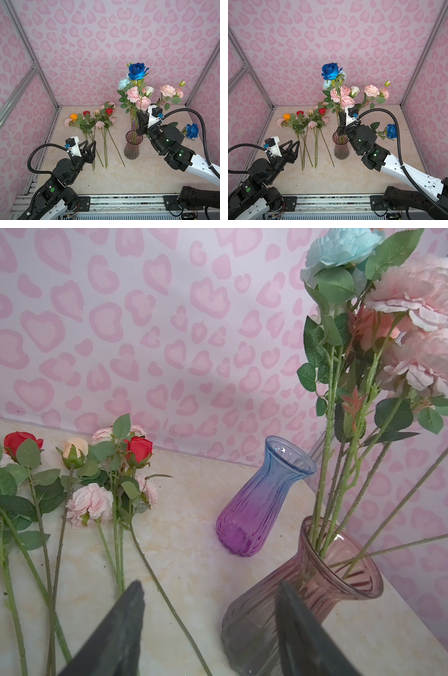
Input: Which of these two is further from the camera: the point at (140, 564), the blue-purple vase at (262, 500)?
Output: blue-purple vase at (262, 500)
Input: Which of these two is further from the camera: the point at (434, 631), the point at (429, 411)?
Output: point at (434, 631)
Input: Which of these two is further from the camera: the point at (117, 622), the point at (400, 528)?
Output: point at (400, 528)
